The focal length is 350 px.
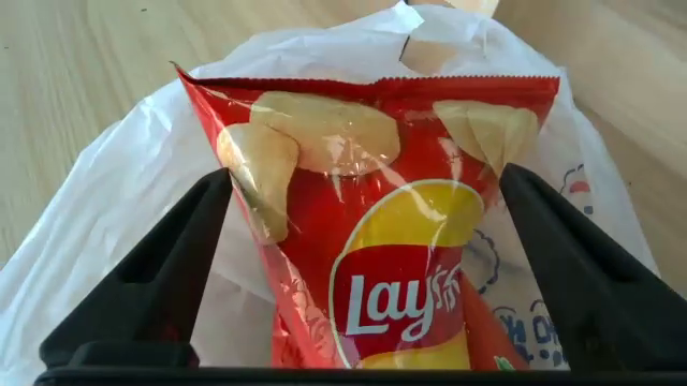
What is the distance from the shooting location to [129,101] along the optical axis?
325 millimetres

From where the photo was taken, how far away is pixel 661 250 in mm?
289

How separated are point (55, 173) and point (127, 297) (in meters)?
0.28

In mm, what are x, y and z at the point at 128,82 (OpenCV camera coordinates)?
(-204, -107, 338)

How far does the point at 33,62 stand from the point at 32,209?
0.18 meters

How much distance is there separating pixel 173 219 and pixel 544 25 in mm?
367

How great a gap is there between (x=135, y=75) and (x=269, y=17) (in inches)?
6.56

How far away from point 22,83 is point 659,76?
1.809ft

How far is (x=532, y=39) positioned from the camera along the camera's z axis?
332mm

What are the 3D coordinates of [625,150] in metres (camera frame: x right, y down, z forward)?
(0.260, -0.038, 0.312)

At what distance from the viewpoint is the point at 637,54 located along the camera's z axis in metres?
0.28

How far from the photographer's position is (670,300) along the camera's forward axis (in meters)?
0.07

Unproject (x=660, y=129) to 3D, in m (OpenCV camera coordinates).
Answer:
(0.267, -0.052, 0.284)

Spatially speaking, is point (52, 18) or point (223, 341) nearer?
point (223, 341)

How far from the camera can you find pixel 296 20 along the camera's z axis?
1.372ft

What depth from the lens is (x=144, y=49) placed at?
0.36 metres

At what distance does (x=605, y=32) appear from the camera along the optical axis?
11.31 inches

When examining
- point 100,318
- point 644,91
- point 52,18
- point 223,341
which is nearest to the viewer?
point 100,318

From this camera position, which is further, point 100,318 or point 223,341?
point 223,341

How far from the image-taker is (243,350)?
0.645 ft

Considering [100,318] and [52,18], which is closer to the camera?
[100,318]

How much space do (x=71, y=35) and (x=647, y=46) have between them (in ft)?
1.76

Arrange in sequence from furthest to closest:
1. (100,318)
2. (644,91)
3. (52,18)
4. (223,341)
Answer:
(52,18) > (644,91) > (223,341) > (100,318)
